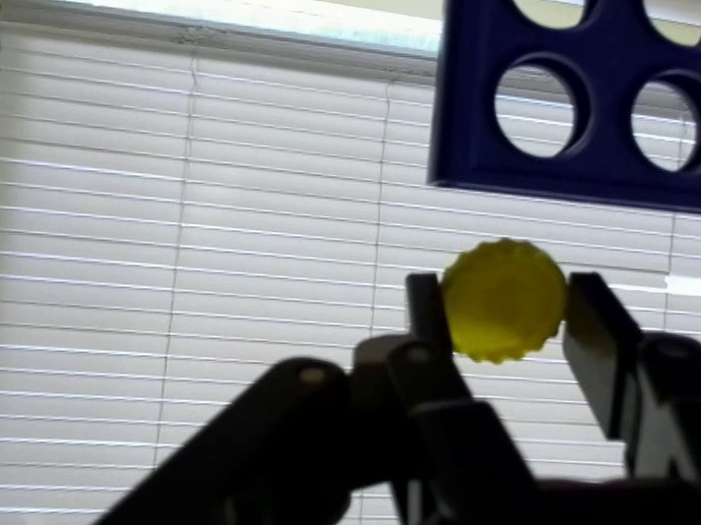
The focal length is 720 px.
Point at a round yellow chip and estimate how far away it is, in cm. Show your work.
Pixel: (502, 285)
Endpoints: (493, 242), (519, 357)
Apparent size = √((519 − 493)² + (357 − 242)²) = 118 px
Actual size ≈ 2.7 cm
Distance = focal length × actual size ÷ apparent size = 720 × 2.7 ÷ 118 = 16.5 cm
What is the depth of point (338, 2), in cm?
74.8
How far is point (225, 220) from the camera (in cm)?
69.6
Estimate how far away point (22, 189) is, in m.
0.662
